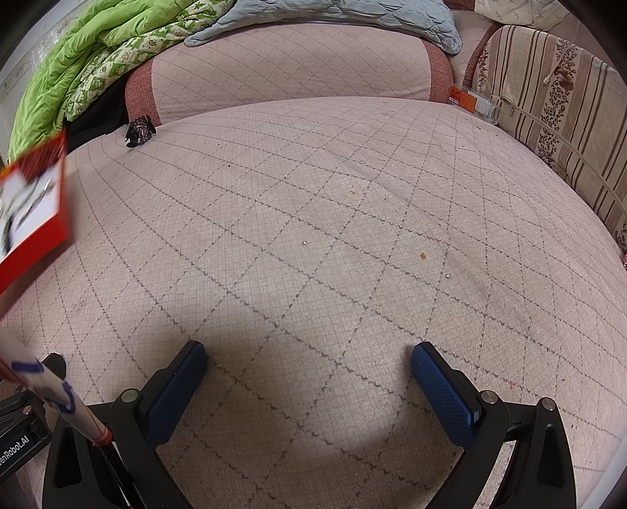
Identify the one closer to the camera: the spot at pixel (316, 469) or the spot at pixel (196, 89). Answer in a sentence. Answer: Of the spot at pixel (316, 469) and the spot at pixel (196, 89), the shallower in depth is the spot at pixel (316, 469).
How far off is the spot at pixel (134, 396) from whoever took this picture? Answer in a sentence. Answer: The photo places the spot at pixel (134, 396) at a depth of 5.6 centimeters.
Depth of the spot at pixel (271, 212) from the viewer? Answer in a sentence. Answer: The spot at pixel (271, 212) sits 17.5 centimeters from the camera.
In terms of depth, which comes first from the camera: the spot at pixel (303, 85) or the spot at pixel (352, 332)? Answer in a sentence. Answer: In the comparison between the spot at pixel (303, 85) and the spot at pixel (352, 332), the closer to the camera is the spot at pixel (352, 332).
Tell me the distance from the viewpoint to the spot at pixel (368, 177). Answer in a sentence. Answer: The estimated depth of the spot at pixel (368, 177) from the camera is 20.5 centimeters.
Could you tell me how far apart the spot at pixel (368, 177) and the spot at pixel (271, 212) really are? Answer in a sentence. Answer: As the crow flies, the spot at pixel (368, 177) to the spot at pixel (271, 212) is 9.2 centimeters.
